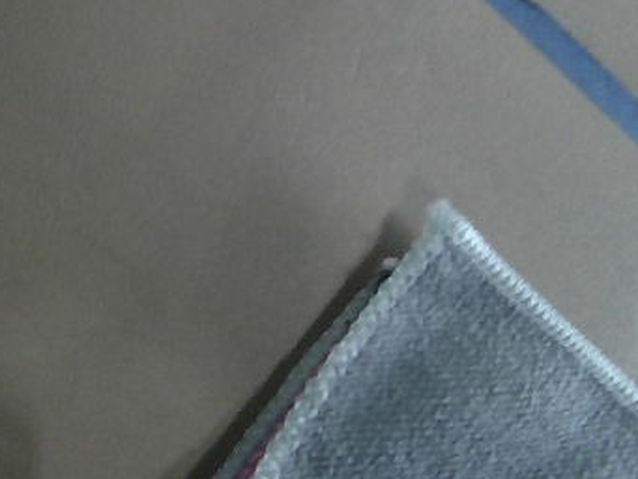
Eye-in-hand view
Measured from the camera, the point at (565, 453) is 23.8 cm away.
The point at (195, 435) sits 19.6 cm from the camera.
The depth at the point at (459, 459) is 22.2 cm.
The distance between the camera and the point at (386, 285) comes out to 21.5 cm.
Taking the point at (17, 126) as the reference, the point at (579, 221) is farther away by 6.4 cm.
